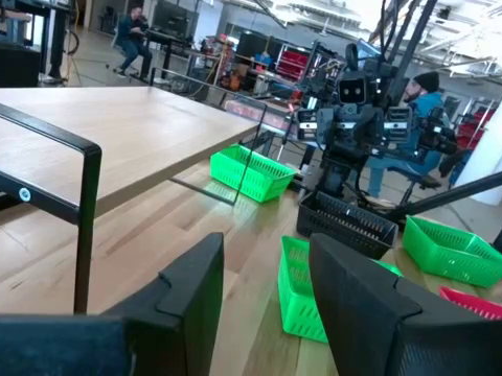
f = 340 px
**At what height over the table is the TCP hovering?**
Approximately 8 in.

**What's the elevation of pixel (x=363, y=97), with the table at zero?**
Approximately 9 in.

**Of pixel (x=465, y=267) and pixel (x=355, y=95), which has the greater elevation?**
Pixel (x=355, y=95).

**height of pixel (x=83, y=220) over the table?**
Approximately 6 in.

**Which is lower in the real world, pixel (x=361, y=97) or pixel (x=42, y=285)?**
Pixel (x=42, y=285).

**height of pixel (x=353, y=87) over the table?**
Approximately 10 in.

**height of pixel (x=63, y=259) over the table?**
Approximately 0 in.

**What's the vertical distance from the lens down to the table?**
Approximately 10 in.

